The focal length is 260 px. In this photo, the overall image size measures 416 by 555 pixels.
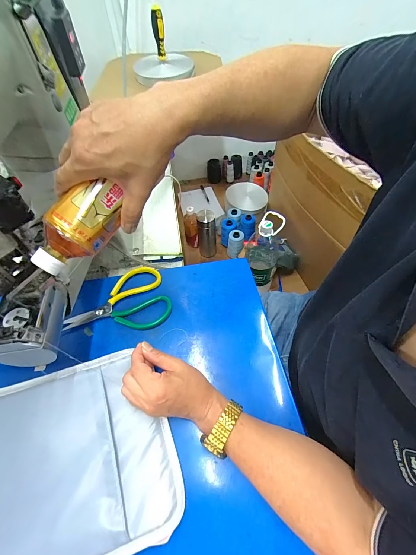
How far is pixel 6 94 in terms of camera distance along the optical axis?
299 mm

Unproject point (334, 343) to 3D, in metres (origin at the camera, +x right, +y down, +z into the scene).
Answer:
(0.149, 0.078, 0.304)

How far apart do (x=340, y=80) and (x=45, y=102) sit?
1.154 ft

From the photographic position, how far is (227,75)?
256 mm

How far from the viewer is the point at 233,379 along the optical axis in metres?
0.411

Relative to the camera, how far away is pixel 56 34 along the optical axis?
36.5 cm

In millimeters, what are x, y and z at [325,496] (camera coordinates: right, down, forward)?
(124, 231, 272)

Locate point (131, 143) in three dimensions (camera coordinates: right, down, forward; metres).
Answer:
(-0.071, -0.123, 0.237)

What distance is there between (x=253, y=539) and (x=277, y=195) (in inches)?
36.74

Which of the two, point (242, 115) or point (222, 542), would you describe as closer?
point (242, 115)

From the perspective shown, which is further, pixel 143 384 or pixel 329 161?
pixel 329 161

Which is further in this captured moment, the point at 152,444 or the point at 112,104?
the point at 152,444

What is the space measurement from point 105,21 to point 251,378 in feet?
4.648

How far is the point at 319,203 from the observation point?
0.746 meters

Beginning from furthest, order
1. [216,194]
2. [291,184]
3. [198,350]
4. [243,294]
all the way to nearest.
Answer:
[216,194] > [291,184] > [243,294] > [198,350]

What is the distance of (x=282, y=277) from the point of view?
102.4 centimetres

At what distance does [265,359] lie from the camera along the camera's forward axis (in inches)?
16.91

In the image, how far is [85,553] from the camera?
0.288m

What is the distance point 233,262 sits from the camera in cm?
53.0

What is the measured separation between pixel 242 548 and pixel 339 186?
70.5 cm

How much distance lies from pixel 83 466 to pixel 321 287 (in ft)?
1.286

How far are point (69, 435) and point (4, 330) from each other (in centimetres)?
17.5

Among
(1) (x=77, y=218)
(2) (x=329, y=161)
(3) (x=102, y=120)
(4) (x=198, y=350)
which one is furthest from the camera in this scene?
(2) (x=329, y=161)
